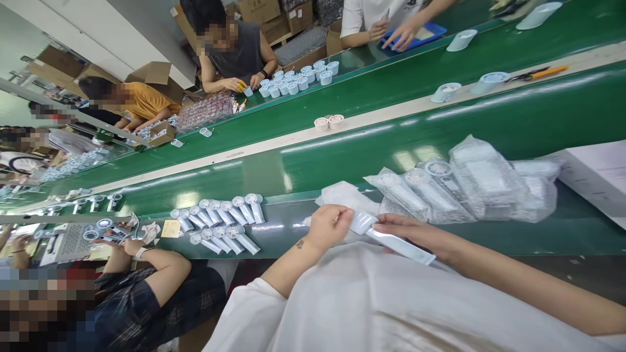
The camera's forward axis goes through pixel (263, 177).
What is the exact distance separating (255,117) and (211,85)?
0.479m

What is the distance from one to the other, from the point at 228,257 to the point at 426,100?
1.106 metres

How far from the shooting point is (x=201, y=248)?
2.276 feet

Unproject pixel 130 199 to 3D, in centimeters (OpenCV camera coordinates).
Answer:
(-92.3, 20.2, 107.1)

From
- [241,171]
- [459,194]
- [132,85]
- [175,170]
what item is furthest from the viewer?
[132,85]

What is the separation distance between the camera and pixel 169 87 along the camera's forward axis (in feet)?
6.494

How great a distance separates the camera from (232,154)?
0.848m

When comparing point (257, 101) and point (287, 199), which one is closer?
point (287, 199)

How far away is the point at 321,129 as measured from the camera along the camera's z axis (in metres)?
0.674

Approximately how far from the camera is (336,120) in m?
0.636

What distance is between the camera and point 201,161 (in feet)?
3.013

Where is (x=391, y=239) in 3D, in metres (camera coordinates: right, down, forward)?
(0.253, 0.162, 0.302)

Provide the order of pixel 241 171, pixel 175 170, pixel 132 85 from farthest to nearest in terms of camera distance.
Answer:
pixel 132 85
pixel 175 170
pixel 241 171

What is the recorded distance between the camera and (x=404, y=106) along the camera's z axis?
0.583 meters

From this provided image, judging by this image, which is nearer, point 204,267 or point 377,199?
point 377,199

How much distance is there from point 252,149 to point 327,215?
1.984 feet

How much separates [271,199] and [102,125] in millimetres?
1216

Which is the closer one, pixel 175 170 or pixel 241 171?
pixel 241 171

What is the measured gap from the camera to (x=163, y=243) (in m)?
0.810

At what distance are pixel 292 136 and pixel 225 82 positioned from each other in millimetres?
664

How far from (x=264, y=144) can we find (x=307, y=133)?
21.8 centimetres

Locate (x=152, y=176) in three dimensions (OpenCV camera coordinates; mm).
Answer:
(-766, -9, 1069)

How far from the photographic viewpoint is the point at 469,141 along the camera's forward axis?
0.378m
